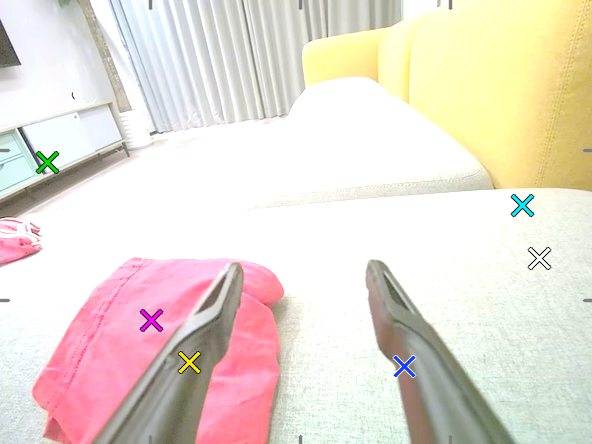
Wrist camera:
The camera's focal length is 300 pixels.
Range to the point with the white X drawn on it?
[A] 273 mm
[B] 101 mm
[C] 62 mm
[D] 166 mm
A
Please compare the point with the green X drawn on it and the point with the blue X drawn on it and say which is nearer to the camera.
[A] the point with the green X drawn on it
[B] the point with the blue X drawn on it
B
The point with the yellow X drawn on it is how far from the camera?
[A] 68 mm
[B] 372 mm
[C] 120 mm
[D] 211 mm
A
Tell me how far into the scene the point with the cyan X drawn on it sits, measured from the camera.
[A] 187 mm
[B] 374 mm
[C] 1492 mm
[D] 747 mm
B
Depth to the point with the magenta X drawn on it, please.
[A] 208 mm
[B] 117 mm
A
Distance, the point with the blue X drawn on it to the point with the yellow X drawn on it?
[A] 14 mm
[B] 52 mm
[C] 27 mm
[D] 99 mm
B
